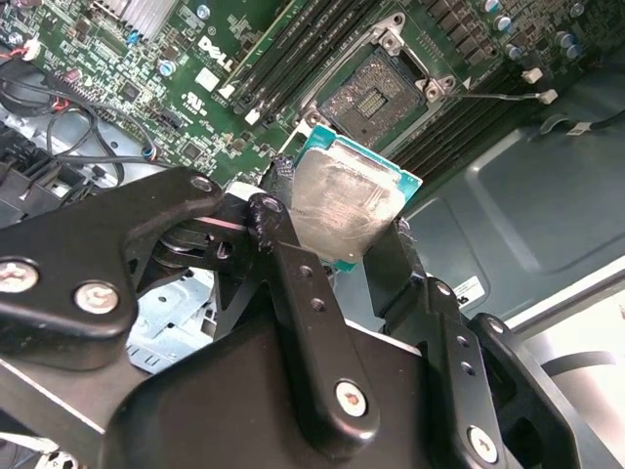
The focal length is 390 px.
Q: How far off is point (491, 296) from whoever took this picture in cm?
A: 21.8 centimeters
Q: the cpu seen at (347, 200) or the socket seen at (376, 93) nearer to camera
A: The cpu
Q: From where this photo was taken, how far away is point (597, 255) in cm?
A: 18.7 centimeters
